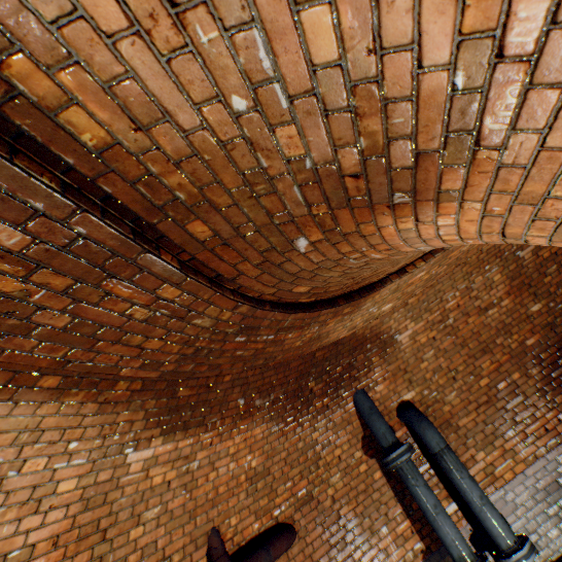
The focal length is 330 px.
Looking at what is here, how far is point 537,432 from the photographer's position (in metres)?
4.61

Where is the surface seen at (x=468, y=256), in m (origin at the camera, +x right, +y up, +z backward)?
(2.34, 0.31, -3.96)

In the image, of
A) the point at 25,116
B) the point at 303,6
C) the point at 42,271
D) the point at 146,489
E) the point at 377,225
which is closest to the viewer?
the point at 303,6

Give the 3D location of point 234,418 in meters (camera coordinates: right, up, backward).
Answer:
(-0.48, -1.44, -3.56)

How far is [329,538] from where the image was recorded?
4.20m

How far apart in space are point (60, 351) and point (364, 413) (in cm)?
389

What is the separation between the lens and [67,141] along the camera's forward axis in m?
1.04

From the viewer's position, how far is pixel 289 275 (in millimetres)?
2226

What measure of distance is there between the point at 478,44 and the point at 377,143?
401 mm

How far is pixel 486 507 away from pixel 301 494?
2.20 metres

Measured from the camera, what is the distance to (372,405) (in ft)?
14.9

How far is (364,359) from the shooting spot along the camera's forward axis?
4.53 m

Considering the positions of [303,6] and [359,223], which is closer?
[303,6]

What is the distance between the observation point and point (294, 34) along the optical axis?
815 millimetres

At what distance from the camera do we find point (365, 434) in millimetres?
4731

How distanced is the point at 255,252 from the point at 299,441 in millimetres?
3312

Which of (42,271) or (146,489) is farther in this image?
(146,489)

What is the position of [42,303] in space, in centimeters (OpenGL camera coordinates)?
(-94, -8, -136)

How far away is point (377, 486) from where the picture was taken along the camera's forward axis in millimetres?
4598

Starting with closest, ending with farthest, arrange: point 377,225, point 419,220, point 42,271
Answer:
point 42,271
point 419,220
point 377,225

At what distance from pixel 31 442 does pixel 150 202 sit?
1676 millimetres

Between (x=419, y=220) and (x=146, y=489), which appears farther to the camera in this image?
(x=146, y=489)

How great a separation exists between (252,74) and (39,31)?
51 centimetres
